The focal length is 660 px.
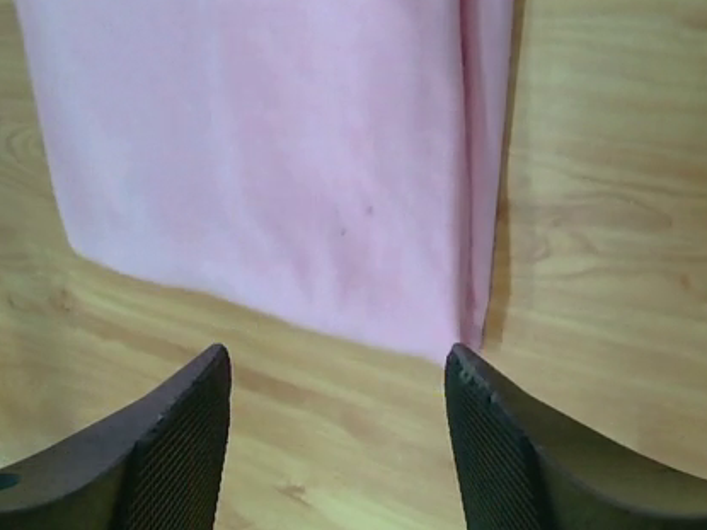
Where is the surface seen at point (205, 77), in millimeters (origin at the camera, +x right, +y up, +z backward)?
(-56, 70, -247)

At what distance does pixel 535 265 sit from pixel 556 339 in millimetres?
27

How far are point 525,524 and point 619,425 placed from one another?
152 millimetres

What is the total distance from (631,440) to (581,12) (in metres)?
0.138

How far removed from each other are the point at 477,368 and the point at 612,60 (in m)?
0.107

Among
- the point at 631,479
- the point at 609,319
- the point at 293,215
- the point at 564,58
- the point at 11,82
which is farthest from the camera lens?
the point at 11,82

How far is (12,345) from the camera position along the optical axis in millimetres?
491

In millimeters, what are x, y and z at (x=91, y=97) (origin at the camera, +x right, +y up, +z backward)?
(-117, 74, -292)

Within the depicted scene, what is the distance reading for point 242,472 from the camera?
36.7cm

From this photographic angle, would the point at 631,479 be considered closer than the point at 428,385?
Yes

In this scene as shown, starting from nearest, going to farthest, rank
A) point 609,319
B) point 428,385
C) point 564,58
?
point 564,58
point 609,319
point 428,385

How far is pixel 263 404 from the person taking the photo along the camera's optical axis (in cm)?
33.4

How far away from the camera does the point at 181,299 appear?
341 millimetres

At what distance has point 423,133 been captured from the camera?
0.202m

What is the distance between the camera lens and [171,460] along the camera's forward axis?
9.6 centimetres

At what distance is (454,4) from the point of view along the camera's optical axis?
0.185 m

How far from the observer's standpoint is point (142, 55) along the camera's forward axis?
0.264 meters

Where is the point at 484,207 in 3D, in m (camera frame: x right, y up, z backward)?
(0.042, 0.019, -0.213)

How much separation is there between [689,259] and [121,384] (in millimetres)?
338

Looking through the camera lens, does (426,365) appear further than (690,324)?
Yes

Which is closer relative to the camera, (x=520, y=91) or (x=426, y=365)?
(x=520, y=91)

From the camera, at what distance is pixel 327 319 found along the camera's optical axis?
0.821ft

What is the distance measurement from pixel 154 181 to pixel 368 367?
0.403 ft
